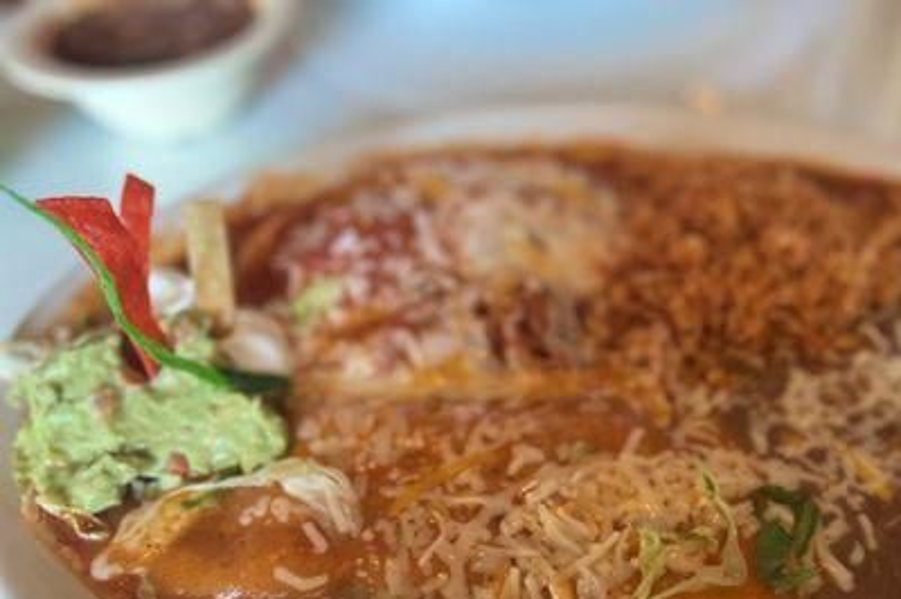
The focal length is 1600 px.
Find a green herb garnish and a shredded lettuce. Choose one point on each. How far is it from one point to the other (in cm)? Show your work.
Green herb garnish: at (784, 537), depth ≈ 38.6 cm
Shredded lettuce: at (672, 546), depth ≈ 38.1 cm
Gap in the image plane ≈ 2.7 cm
Depth gap = 38.6 − 38.1 = 0.5 cm
Total distance = √(gap in the image plane² + depth gap²) = √(2.7² + 0.5²) = 2.7 cm
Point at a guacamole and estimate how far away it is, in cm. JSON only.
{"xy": [131, 426], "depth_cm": 40.9}
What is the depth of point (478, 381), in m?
0.446
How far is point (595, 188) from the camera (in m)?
0.511
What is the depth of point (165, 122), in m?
0.571
